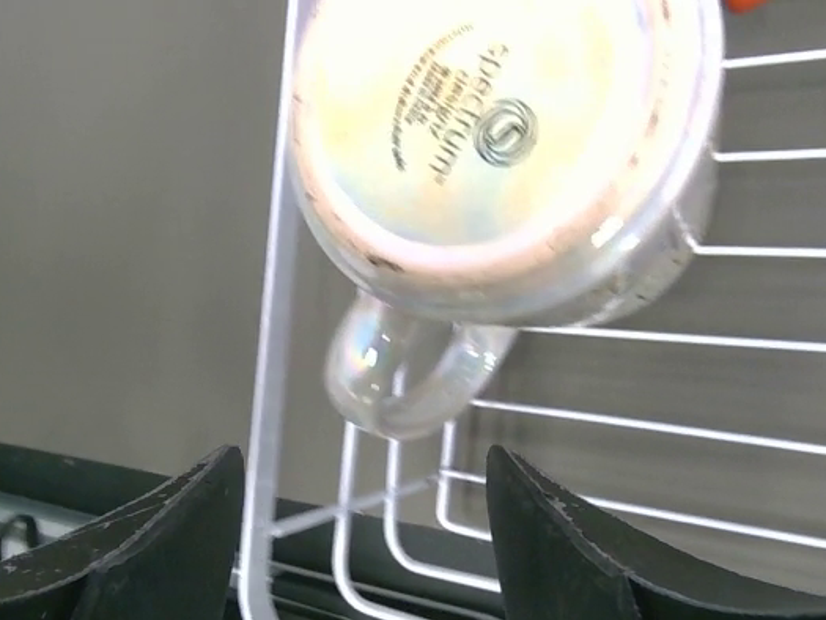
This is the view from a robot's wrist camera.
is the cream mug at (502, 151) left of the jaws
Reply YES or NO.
NO.

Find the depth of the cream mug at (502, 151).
Roughly 11 cm.

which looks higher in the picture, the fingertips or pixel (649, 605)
The fingertips.

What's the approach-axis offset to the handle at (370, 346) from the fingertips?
Roughly 2 cm.

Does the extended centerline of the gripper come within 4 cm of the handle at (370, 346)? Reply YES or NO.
YES.

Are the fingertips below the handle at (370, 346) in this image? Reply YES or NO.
YES.

